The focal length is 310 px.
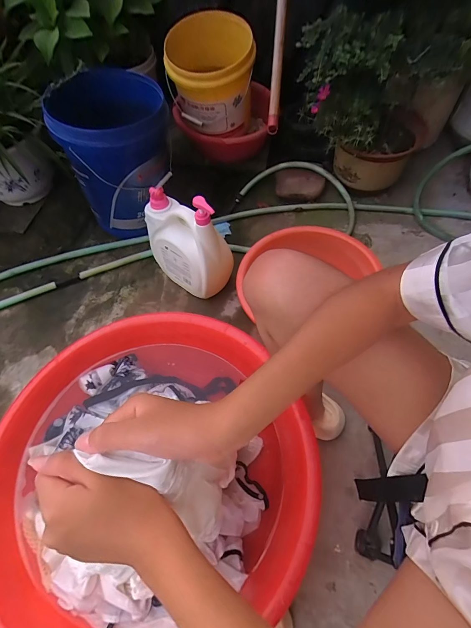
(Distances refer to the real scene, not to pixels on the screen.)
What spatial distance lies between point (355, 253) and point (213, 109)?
2.093 feet

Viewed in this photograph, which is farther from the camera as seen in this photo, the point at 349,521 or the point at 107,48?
the point at 107,48

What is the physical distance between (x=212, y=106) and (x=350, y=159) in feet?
1.502

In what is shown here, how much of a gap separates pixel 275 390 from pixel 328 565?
528mm

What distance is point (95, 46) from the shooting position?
0.965 meters

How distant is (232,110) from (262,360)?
2.737 feet

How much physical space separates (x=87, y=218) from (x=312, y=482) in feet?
3.458

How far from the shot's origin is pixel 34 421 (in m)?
0.618

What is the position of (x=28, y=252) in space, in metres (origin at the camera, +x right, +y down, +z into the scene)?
(-0.656, -0.195, 0.991)

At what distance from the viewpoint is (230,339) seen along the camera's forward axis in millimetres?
653

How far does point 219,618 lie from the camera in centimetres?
19.6

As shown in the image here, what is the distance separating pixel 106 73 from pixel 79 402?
90.2 cm

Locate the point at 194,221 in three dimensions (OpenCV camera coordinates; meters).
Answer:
(-0.098, -0.221, 0.744)

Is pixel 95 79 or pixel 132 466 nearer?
pixel 132 466

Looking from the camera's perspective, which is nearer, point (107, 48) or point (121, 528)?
point (121, 528)

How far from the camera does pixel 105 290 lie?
0.970 metres

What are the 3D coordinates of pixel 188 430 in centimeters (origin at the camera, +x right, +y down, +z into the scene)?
(-3.5, 8.7, 23.3)

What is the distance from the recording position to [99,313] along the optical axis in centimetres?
92.0

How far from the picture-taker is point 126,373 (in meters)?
0.691

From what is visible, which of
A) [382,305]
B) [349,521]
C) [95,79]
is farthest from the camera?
[95,79]

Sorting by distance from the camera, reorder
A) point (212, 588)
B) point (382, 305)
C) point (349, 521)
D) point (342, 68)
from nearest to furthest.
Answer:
1. point (212, 588)
2. point (382, 305)
3. point (349, 521)
4. point (342, 68)

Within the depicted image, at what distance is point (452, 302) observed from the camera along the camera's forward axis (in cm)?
26.5

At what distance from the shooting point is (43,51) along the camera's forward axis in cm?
86.9
